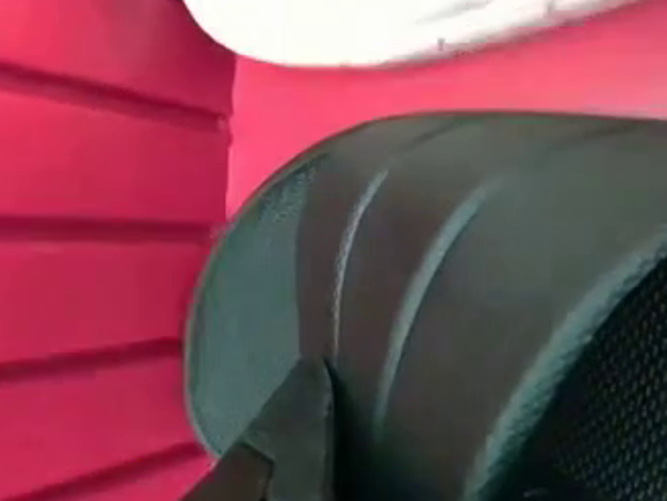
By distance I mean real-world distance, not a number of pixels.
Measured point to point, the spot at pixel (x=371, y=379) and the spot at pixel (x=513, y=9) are 3 in apart.
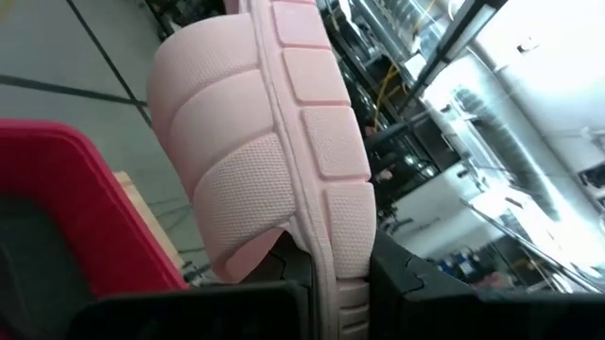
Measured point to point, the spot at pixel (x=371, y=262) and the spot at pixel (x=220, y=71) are 3 in apart.
